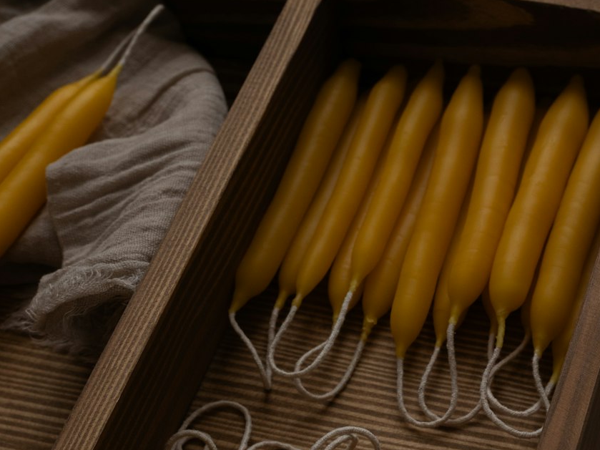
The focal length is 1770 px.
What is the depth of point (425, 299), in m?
0.622
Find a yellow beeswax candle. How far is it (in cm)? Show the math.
Position in the image: (438, 211)
Endpoints: (397, 357), (476, 67)
Size in the image = sqrt((476 - 397)^2 + (357 - 67)^2) = 301 px
Actual size ≈ 10.7 cm
Distance = focal length * actual size / size in the image = 1770 * 10.7 / 301 = 62.9 cm
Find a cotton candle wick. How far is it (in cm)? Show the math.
Position in the image: (128, 43)
Endpoints: (101, 74), (161, 4)
Size in the image = sqrt((161 - 101)^2 + (74 - 4)^2) = 92 px
Actual size ≈ 3.6 cm
Distance = focal length * actual size / size in the image = 1770 * 3.6 / 92 = 69.3 cm
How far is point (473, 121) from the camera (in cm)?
64.9
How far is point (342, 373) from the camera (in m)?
0.626
